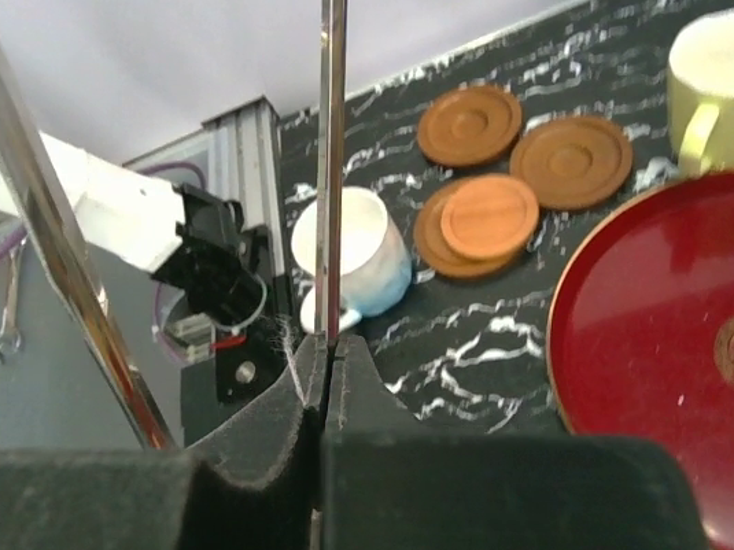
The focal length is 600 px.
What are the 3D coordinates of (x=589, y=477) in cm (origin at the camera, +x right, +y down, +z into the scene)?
(1.2, 1.1, 3.2)

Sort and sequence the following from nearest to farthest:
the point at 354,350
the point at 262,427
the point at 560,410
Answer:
the point at 262,427
the point at 354,350
the point at 560,410

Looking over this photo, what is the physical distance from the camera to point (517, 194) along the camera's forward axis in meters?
0.541

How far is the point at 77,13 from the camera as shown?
642 millimetres

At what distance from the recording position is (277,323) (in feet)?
1.926

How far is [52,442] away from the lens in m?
0.622

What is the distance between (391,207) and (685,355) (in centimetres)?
30.3

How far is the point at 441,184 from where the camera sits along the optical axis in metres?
0.604

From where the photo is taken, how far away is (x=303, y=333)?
573mm

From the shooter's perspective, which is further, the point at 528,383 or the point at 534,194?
the point at 534,194

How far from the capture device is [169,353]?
2.047 ft

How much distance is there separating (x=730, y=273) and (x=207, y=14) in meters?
0.585

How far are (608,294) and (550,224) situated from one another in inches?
3.46

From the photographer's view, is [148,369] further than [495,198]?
Yes

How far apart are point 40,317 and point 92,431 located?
204mm

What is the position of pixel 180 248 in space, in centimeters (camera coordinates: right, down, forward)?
(-15.0, -2.1, 47.9)

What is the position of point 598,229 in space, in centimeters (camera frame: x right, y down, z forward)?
(18.9, -3.7, 48.4)

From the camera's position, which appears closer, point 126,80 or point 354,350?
point 354,350

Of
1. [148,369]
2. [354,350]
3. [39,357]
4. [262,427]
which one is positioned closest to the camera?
[262,427]

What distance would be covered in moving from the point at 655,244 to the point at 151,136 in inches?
24.82

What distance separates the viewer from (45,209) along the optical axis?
0.410 feet

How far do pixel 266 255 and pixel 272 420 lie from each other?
1.840 ft

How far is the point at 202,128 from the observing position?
0.797 m
